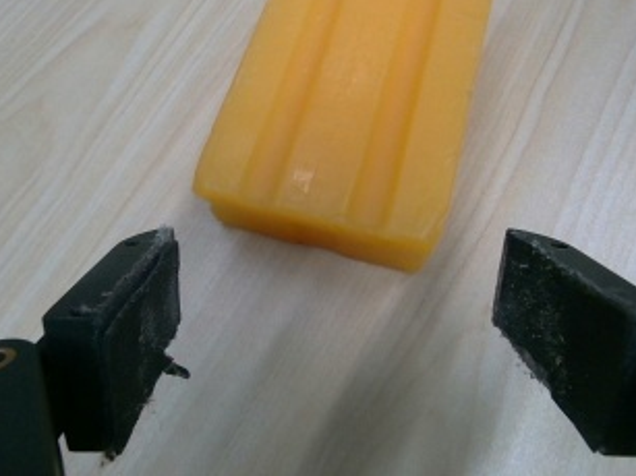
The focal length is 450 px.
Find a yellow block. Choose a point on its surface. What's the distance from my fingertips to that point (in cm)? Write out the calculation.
Where the fingertips would meet: pixel (336, 257), depth ≈ 11.4 cm
Yellow block: pixel (326, 172), depth ≈ 12.5 cm
Ahead = object depth − fingertip depth = 12.5 − 11.4 = 1.1 cm
Right of the fingertips ≈ -0.2 cm
Down from the fingertips ≈ -2.3 cm
Total distance = √(ahead² + right² + down²) = √(1.1² + (-0.2)² + (-2.3)²) = 2.6 cm
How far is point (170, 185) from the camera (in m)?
0.163
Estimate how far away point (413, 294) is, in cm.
14.1
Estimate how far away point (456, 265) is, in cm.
14.2
